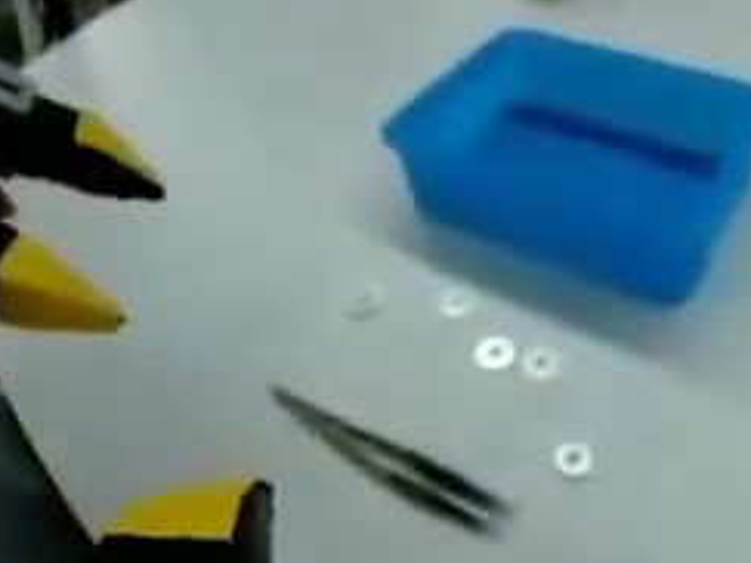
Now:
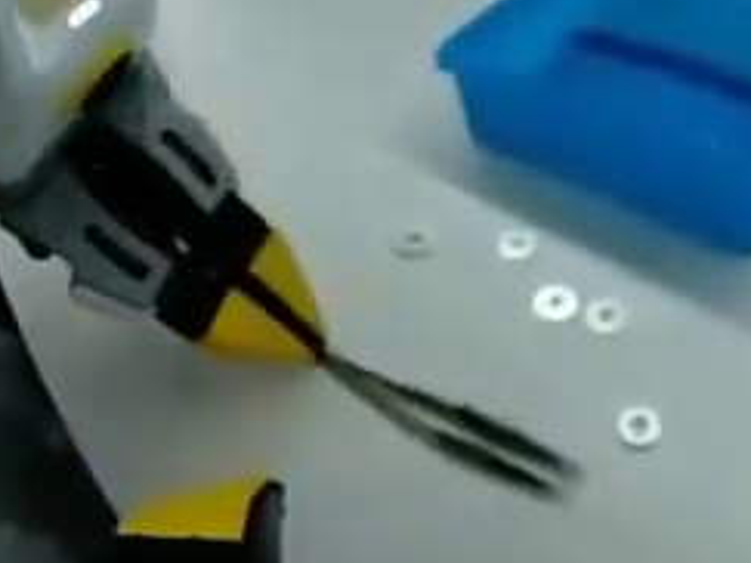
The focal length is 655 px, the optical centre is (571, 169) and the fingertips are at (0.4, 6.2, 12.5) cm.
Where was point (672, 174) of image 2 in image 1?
[596, 235]
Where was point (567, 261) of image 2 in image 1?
[503, 316]
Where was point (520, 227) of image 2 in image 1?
[461, 287]
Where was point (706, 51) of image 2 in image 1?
[630, 121]
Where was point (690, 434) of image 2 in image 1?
[623, 466]
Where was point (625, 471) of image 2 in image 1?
[563, 501]
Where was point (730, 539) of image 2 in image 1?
[662, 558]
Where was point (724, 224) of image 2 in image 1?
[648, 277]
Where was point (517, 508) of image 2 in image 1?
[463, 542]
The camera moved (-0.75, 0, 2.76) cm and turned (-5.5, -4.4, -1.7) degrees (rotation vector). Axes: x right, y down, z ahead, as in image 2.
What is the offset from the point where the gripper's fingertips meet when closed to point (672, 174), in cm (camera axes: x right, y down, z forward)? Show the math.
Same point in image 1: (596, 235)
Lens distortion: small
With the camera's turn undone = (596, 235) rotated by (5.5, 4.4, 1.7) degrees = (645, 174)
Disparity in x = 645 − 672 = -27 px
Pixels from centre = 645 − 571 = 74 px
Depth = (focal length × move right − pixels from centre × move ahead) / disparity = (655 × (-0.75) − 74 × 2.76) / (-27) = (-491.25 − 204.24) / (-27) = -695.49 / (-27) = 25.8 cm
Right of the camera = (x − centre x) × depth / focal length = (672 − 571) × 25.8 / 655 = 4.0 cm
Down from the camera = (y − centre y) × depth / focal length = (174 − 169) × 25.8 / 655 = 0.2 cm
From the fingertips = (right, down, depth) − fingertips = (4.0, 0.2, 25.8) − (0.4, 6.2, 12.5) = (3.6, -6.0, 13.3) cm
Between the fingers? no
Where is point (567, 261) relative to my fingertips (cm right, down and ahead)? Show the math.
Same point in image 1: (503, 316)
Lens distortion: too large to triangulate
Depth ≈ 26.9 cm
Right of the camera = (x − centre x) × depth / focal length = (567 − 571) × 26.9 / 655 = -0.2 cm
Down from the camera = (y − centre y) × depth / focal length = (261 − 169) × 26.9 / 655 = 3.8 cm
From the fingertips = (right, down, depth) − fingertips = (-0.2, 3.8, 26.9) − (0.4, 6.2, 12.5) = (-0.6, -2.4, 14.4) cm
Between the fingers? no
